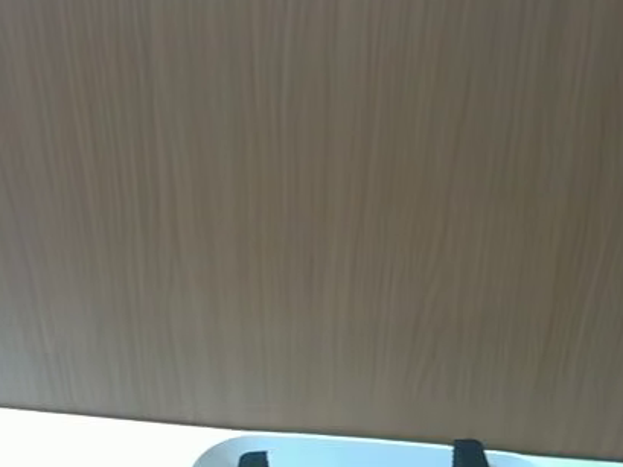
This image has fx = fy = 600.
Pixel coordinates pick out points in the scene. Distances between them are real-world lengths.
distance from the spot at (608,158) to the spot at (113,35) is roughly 31 cm
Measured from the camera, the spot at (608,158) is 37 cm away.
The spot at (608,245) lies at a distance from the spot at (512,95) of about 12 cm.
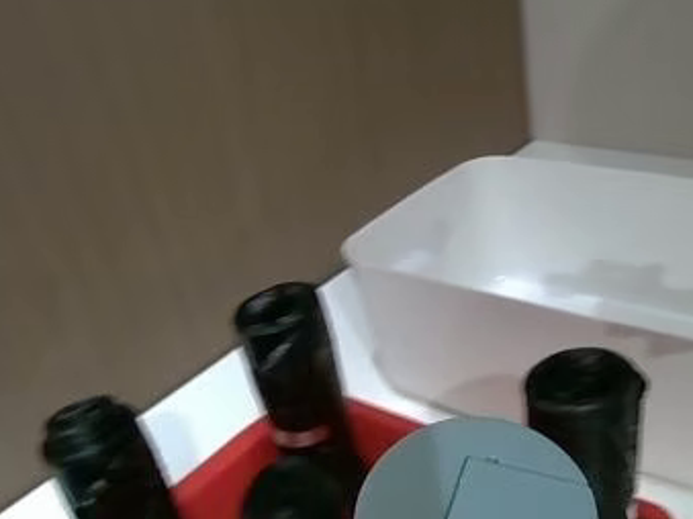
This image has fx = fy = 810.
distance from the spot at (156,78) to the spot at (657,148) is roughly 55 cm
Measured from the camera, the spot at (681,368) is 40 cm away.
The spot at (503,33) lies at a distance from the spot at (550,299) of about 38 cm.
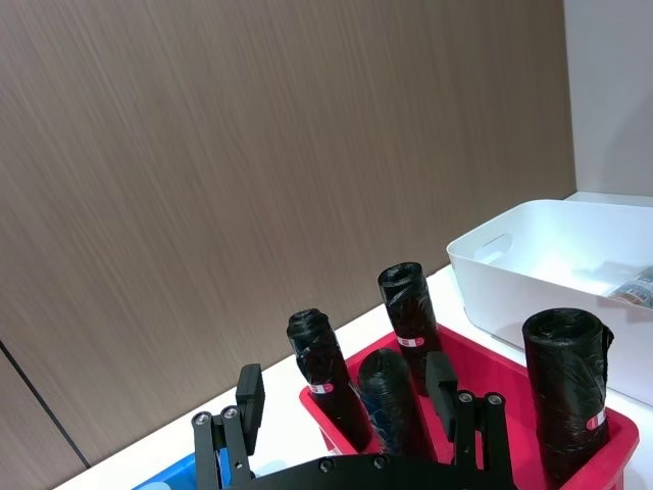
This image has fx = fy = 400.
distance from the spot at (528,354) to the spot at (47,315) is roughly 49 cm
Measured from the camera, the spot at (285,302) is 59 cm away.
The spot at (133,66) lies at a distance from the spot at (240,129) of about 14 cm.
